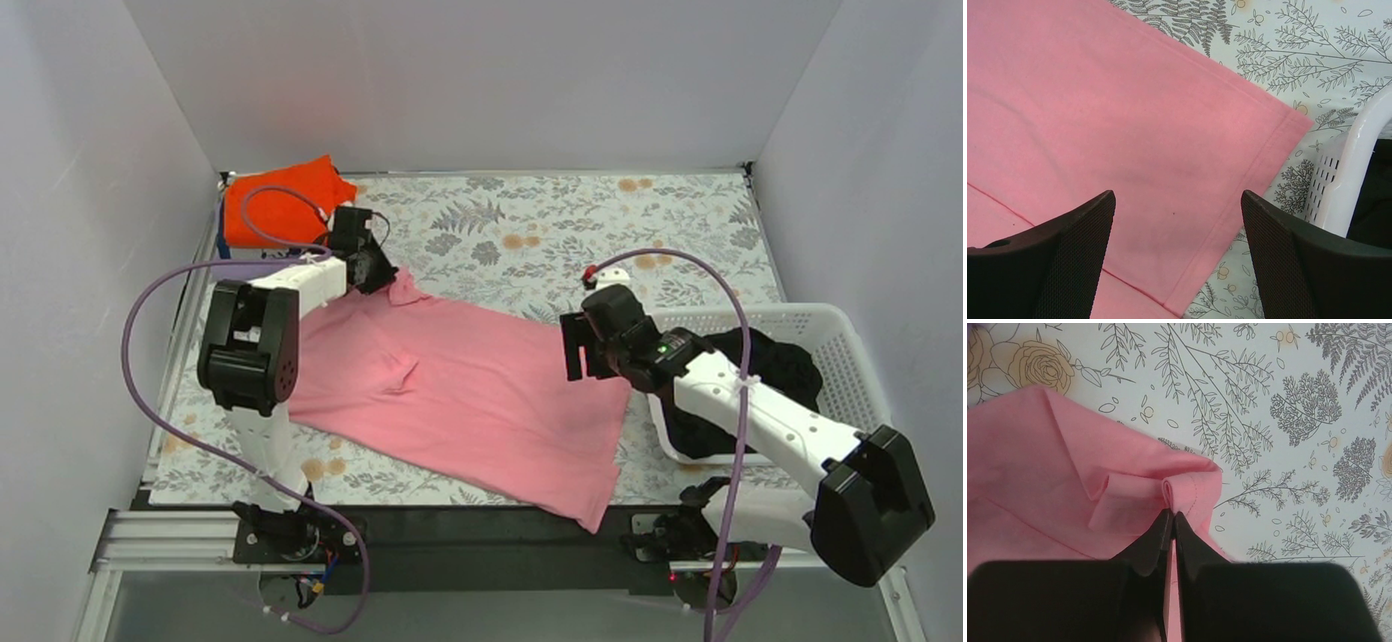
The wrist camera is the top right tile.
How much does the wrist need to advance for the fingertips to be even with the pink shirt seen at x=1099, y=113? 10.0 centimeters
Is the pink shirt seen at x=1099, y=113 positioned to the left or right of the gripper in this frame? left
